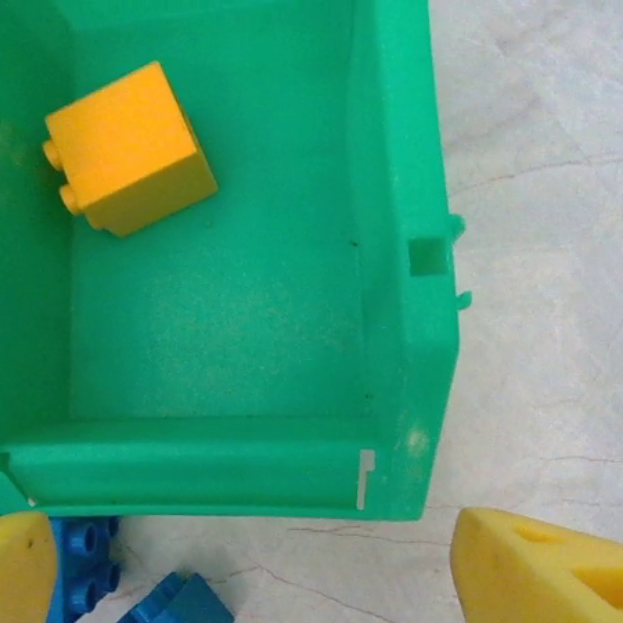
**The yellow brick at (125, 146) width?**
About 4.2cm, judging by the image.

